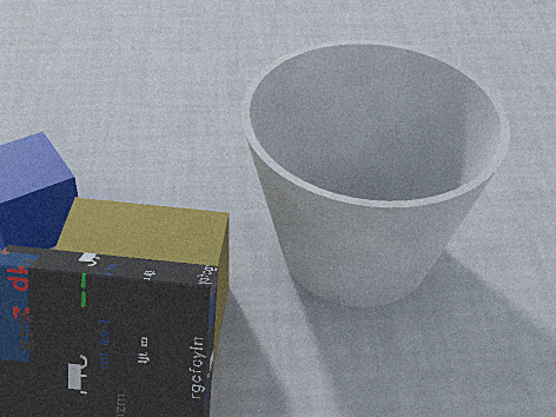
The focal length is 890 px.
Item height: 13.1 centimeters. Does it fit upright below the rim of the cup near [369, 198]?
no
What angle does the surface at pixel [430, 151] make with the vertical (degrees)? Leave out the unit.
14
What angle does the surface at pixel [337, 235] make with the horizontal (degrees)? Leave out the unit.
76
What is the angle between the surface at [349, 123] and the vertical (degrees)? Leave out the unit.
14
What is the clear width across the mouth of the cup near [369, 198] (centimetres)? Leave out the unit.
8.8
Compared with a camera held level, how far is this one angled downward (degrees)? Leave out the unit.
44
